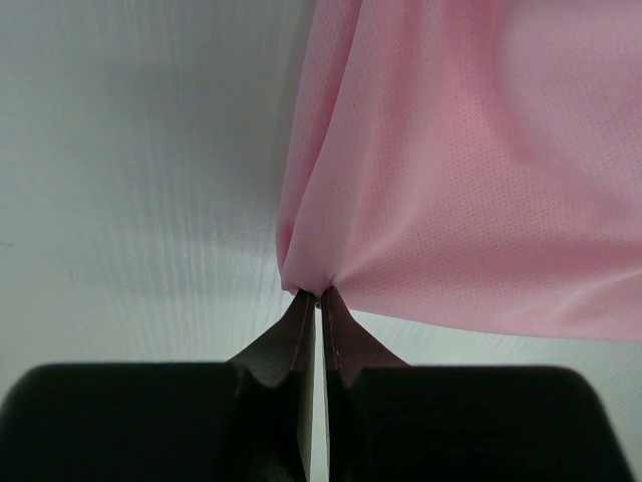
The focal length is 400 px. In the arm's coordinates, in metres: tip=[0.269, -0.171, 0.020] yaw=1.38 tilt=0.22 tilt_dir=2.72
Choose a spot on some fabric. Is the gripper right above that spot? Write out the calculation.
Fabric: pixel (462, 188)
Where the gripper would land: (307, 278)
Gap right in the picture ≈ 0.052 m
Gap up in the picture ≈ 0.042 m
Picture right, in the arm's axes = (cos(yaw), sin(yaw)) = (cos(1.38), sin(1.38)) = (0.190, 0.982)
Picture up, in the arm's axes = (-sin(yaw), cos(yaw)) = (-0.982, 0.190)
Move = gap right × picture right + gap up × picture up = 0.052 × (0.190, 0.982) + 0.042 × (-0.982, 0.190) = (-0.031, 0.059) m
Target = tip + move = (0.269, -0.171) + (-0.031, 0.059) = (0.238, -0.112) m
Distance to move = √((-0.031)² + 0.059²) = 0.067 m
Lined up (within 0.02 m)? 0.067 ≥ 0.02, so no
